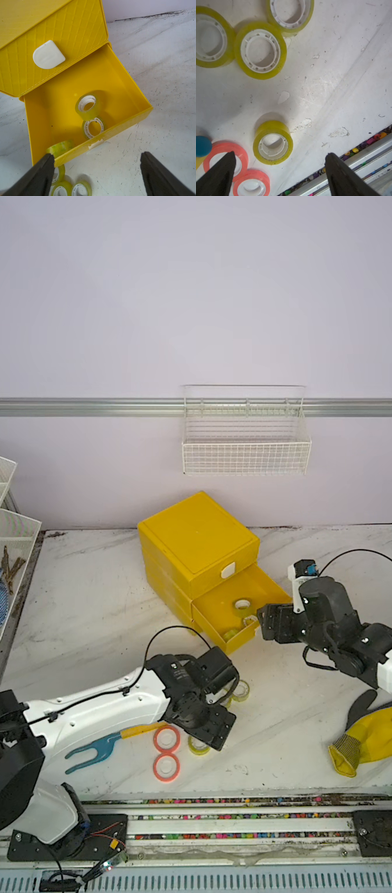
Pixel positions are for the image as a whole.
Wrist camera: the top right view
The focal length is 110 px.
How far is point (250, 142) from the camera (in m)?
0.147
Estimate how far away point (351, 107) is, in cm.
14.9
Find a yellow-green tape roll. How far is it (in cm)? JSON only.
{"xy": [272, 142], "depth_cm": 15.0}
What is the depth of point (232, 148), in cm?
14.0
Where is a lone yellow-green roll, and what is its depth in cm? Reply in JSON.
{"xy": [273, 126], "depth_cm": 12.8}
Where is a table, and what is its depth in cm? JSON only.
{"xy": [348, 67], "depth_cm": 13.4}
